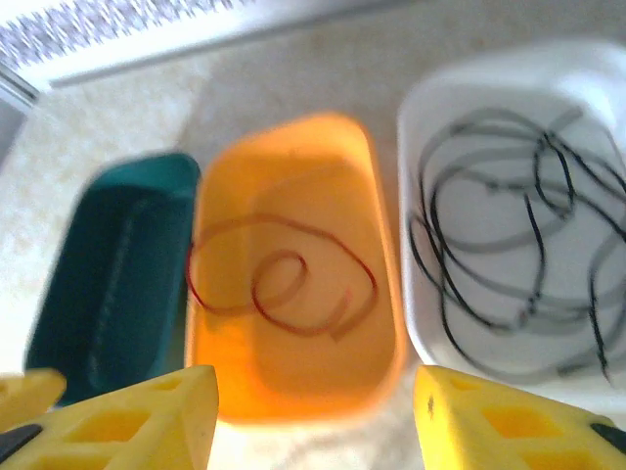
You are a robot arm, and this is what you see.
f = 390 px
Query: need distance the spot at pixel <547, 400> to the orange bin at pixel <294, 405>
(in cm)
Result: 26
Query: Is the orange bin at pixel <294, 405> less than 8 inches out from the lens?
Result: nope
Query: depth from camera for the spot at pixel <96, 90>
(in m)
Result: 0.62
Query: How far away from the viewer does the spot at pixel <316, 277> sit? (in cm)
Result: 34
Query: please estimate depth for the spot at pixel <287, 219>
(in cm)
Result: 38
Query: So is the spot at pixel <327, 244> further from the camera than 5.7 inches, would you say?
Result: yep
